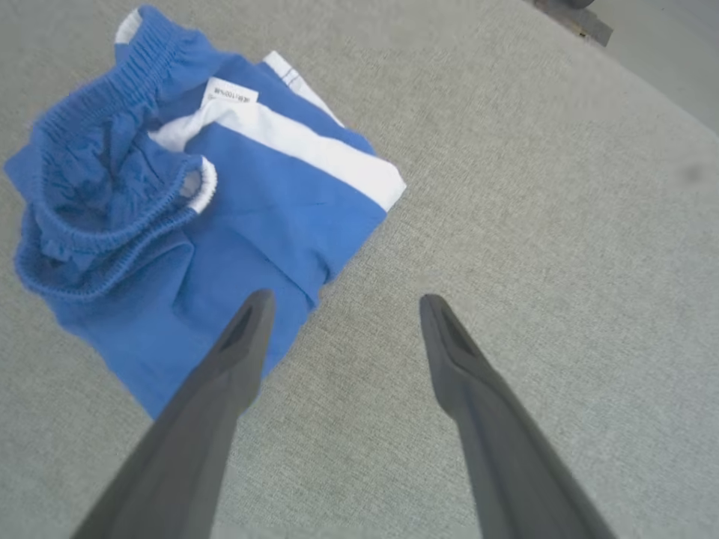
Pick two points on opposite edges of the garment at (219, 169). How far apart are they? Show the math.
Physical size ~ 17.2 cm
Edges: (77, 334), (299, 78)
Apparent size = sqrt((299 - 77)**2 + (334 - 78)**2) = 339 px
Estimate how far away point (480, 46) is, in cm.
23.7
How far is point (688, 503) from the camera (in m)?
0.208
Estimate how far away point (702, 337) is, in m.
0.222
